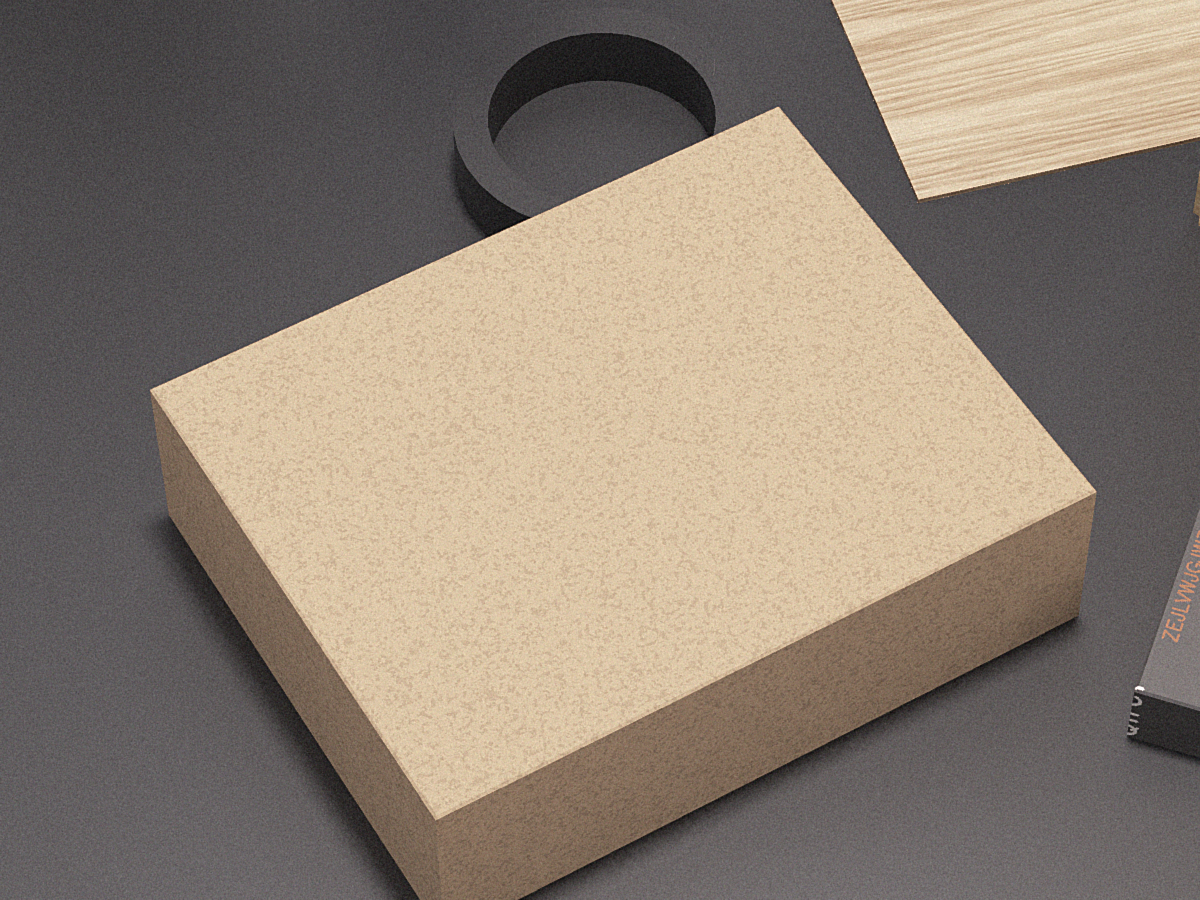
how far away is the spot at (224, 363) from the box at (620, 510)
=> 0.13 m
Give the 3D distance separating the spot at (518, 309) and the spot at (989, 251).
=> 0.18 m
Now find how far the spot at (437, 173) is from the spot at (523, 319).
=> 0.14 m
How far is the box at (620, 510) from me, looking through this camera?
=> 1.23 m
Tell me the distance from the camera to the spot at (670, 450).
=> 1.25 m
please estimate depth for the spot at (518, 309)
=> 1.28 m
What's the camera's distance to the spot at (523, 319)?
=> 1.28 m
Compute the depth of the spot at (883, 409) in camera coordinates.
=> 1.25 m
